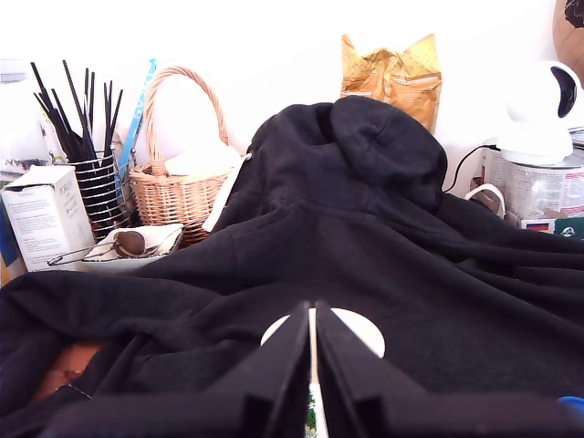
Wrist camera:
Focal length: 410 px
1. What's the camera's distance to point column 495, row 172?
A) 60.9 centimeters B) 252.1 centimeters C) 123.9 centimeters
A) 60.9 centimeters
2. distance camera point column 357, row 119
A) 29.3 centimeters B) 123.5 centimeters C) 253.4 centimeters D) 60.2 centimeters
D) 60.2 centimeters
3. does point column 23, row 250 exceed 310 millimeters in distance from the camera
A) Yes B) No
A) Yes
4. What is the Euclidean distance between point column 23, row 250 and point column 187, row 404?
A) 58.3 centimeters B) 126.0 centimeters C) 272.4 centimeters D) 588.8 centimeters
A) 58.3 centimeters
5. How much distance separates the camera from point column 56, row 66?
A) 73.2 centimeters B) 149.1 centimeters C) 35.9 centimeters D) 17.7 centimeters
A) 73.2 centimeters
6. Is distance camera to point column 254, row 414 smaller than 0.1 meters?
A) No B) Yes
B) Yes
